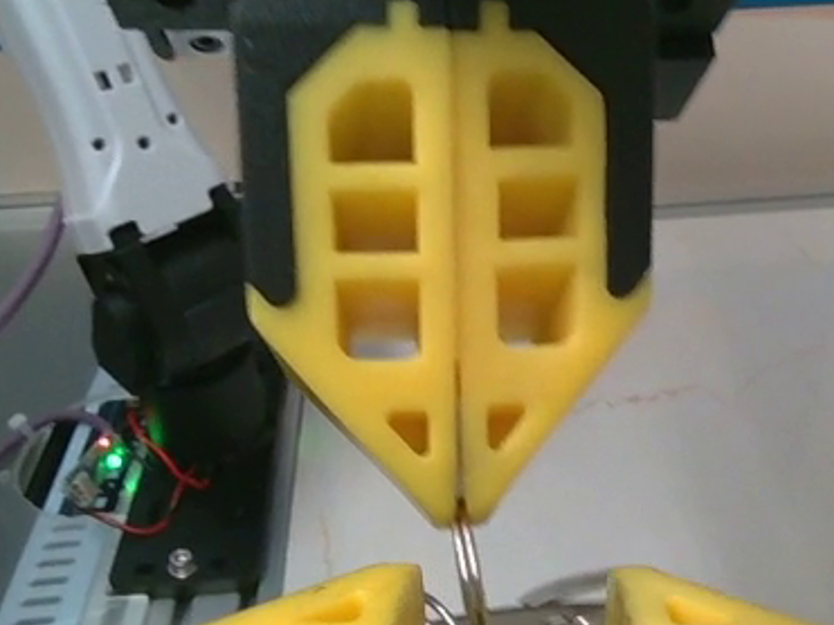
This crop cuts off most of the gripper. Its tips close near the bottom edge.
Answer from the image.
Operator: Is the small exposed circuit board at <104, 470> left or right of the gripper, and by how much?
Robot: 0.209 m to the left
